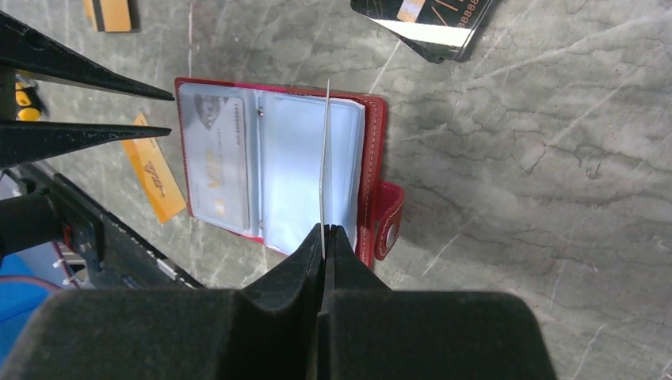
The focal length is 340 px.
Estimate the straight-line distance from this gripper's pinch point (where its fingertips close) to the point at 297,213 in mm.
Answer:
54

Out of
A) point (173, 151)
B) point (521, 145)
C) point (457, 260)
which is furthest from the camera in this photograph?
point (173, 151)

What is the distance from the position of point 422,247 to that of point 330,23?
0.119 metres

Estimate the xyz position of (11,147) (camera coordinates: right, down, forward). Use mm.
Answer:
(-144, -18, 148)

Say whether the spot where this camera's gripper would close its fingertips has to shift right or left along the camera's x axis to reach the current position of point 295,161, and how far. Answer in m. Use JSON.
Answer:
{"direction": "left", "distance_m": 0.020}

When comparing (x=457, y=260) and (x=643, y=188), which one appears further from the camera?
(x=457, y=260)

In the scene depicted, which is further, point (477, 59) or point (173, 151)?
point (173, 151)

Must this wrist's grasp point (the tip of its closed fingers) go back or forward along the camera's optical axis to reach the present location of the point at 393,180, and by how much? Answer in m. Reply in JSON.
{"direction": "forward", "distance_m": 0.021}

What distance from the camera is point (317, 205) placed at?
0.189m

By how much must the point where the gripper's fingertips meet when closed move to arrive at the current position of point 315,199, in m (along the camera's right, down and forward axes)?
(-0.009, -0.013, 0.039)

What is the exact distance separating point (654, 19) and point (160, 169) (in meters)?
0.309

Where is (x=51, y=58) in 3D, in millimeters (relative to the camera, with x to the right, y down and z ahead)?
(-134, -60, 157)

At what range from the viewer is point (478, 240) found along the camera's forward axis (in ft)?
0.509

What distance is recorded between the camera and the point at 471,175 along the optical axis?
0.489 feet

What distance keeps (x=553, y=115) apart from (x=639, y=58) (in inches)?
1.12

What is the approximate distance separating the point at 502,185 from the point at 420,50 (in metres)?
0.066

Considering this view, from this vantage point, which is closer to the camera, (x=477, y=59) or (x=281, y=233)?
(x=477, y=59)

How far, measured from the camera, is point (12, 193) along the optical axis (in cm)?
47.6

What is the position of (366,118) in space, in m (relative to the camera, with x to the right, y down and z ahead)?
(0.012, -0.033, 0.163)

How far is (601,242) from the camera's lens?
0.424 feet

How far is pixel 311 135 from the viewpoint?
0.178 m

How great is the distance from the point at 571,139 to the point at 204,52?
209 millimetres

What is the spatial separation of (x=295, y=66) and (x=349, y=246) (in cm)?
11.4

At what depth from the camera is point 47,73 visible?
6.15 inches

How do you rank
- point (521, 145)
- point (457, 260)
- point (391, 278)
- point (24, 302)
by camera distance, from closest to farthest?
1. point (521, 145)
2. point (457, 260)
3. point (391, 278)
4. point (24, 302)

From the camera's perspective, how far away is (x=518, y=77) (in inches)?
5.11

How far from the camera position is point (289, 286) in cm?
8.0
